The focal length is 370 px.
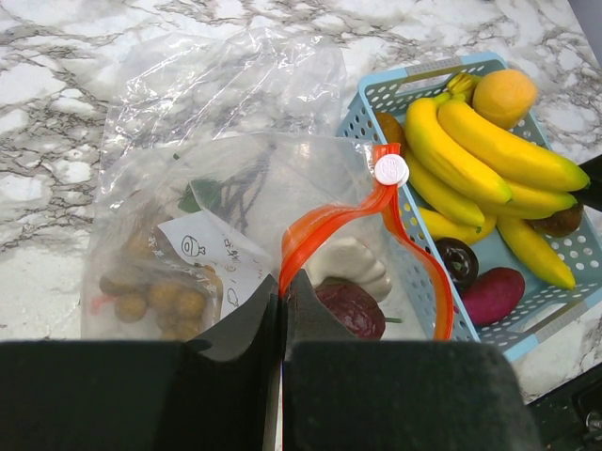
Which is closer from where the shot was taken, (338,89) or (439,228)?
(439,228)

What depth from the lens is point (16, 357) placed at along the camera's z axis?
3.2cm

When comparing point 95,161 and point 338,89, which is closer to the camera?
point 95,161

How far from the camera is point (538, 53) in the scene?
58.7cm

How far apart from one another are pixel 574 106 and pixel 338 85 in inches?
16.17

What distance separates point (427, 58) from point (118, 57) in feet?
1.273

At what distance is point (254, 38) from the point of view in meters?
0.428

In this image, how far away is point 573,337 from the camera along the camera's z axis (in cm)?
45.9

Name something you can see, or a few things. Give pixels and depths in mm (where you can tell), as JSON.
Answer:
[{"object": "clear zip-top bag", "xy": [236, 188]}, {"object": "magenta tuber", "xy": [494, 294], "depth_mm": 382}, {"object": "light-blue basket", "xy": [414, 76], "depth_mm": 378}, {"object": "orange fruit", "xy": [503, 94], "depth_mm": 378}]

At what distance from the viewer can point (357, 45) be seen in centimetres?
47.3

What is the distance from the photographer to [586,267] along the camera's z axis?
15.80 inches

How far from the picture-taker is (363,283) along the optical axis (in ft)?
0.861

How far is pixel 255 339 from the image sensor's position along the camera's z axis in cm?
7.8

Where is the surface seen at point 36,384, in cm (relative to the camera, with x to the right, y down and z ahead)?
(-2.3, 1.3, 3.1)

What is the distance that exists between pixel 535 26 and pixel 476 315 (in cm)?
52.3

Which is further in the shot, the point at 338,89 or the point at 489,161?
the point at 338,89

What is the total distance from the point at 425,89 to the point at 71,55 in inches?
14.67

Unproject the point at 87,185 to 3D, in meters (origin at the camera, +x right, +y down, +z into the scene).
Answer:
(-0.197, -0.041, 0.332)
